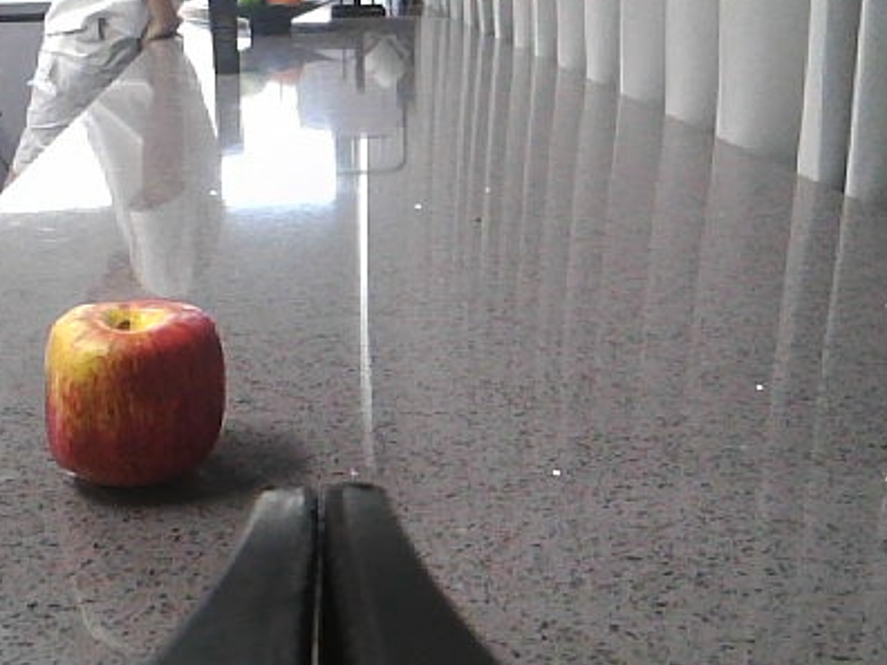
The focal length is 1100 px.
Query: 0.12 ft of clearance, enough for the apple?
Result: nope
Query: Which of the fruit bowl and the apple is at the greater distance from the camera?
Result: It's the fruit bowl.
